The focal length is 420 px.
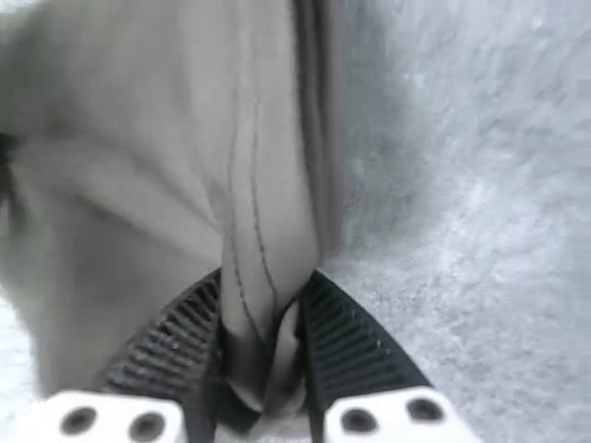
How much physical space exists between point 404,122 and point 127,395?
0.126 m

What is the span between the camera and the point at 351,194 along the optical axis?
167 mm

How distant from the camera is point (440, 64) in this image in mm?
148

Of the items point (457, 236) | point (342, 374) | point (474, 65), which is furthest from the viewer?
point (457, 236)

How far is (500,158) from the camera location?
156 mm

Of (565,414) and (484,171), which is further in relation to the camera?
(565,414)

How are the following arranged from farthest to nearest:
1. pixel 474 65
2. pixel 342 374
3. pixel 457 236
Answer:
pixel 457 236 > pixel 474 65 > pixel 342 374

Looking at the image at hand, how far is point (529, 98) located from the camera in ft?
0.485

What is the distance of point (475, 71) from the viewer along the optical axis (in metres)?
0.147

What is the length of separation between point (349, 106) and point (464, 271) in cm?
8.3

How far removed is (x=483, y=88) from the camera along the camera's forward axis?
0.487ft

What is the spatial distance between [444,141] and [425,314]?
0.075 metres

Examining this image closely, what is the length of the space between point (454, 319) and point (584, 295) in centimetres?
5.1

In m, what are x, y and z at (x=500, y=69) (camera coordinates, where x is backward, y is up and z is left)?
(-0.146, 0.051, -0.073)

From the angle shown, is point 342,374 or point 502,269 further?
point 502,269

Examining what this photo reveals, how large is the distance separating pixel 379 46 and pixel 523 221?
0.284 feet

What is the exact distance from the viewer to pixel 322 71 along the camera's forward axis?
14.1 cm

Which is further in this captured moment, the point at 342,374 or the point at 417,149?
the point at 417,149

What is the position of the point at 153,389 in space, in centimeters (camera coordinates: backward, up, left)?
(-8.2, -3.4, 2.7)

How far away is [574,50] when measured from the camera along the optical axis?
14.1 centimetres

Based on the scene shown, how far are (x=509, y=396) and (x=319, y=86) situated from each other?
0.532ft

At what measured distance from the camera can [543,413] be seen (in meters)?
0.192

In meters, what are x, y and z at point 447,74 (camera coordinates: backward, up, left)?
(-0.148, 0.050, -0.055)
